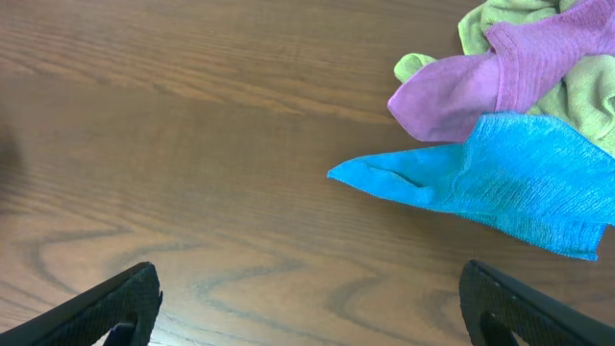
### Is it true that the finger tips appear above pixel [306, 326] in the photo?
yes

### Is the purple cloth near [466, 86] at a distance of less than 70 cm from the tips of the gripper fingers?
yes

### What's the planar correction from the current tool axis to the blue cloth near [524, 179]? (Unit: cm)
right: 23.6 cm, down: 7.5 cm

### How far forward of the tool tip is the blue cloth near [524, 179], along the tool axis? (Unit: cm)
23.1 cm

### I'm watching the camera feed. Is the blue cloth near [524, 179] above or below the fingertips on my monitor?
above

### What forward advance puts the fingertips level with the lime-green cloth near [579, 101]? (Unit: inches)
10.3 in

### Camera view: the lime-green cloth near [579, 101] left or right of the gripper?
right

